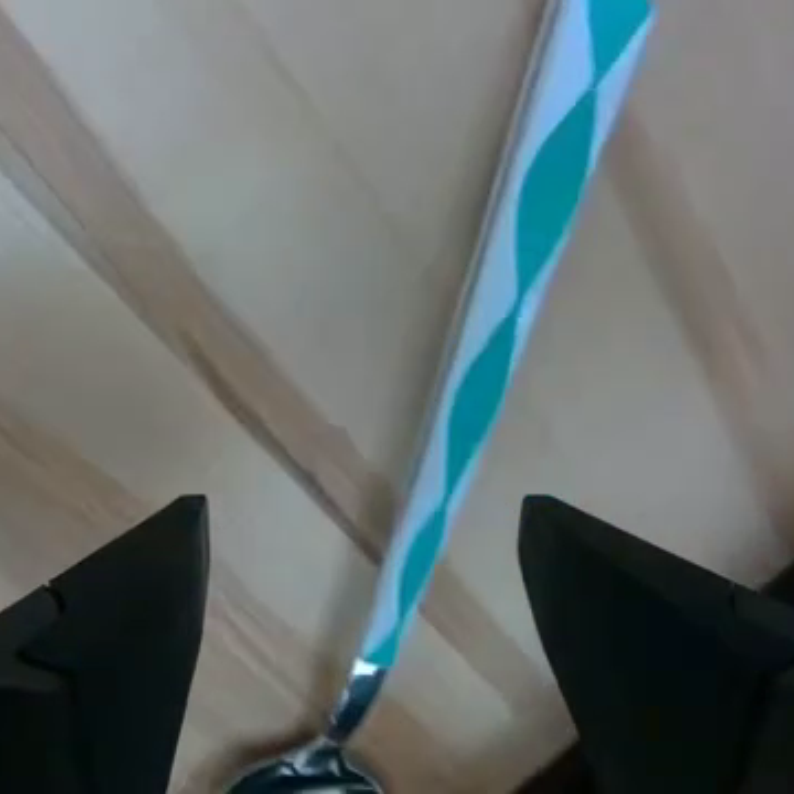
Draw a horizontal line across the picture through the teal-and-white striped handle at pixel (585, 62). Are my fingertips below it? Yes.
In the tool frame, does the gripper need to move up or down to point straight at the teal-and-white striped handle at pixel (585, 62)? Up.
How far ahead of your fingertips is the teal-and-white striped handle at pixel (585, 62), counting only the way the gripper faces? 3.4cm.
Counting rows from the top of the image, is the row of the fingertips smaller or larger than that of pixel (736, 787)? Smaller.
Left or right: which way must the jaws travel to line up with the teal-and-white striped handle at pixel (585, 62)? Right.
